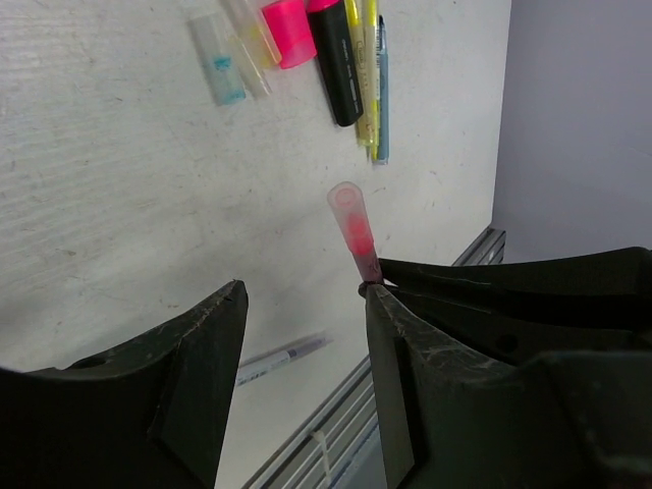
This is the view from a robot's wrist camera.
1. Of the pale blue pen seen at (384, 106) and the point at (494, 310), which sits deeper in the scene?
the pale blue pen seen at (384, 106)
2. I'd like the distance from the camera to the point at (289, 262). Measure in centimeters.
26.5 centimeters
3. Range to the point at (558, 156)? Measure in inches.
23.5 inches
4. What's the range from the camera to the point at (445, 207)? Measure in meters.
0.467 meters
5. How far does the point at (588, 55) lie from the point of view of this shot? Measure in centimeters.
52.8 centimeters
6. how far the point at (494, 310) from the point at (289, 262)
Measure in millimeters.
130 millimeters
